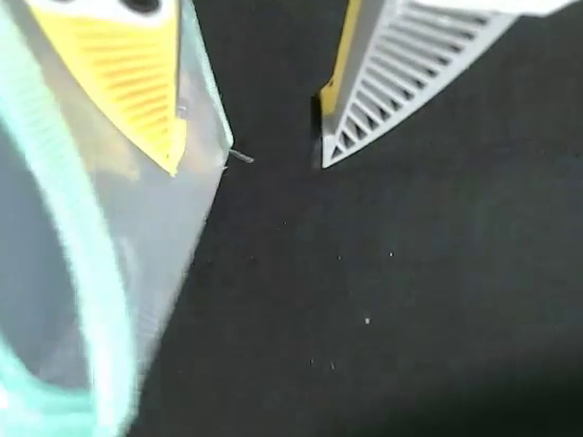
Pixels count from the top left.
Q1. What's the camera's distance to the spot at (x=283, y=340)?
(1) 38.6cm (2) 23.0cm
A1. (1)

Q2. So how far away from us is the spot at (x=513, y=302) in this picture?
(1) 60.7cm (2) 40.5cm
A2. (2)

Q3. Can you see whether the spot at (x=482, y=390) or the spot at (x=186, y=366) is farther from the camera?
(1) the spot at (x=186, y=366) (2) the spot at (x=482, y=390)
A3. (2)

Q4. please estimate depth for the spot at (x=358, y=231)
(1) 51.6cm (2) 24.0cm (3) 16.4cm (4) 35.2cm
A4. (4)

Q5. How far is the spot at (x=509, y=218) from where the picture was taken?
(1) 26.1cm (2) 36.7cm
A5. (2)

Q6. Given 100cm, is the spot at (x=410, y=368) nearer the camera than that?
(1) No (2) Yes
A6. (2)

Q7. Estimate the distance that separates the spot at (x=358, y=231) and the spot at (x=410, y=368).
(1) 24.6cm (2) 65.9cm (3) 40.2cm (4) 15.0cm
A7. (4)

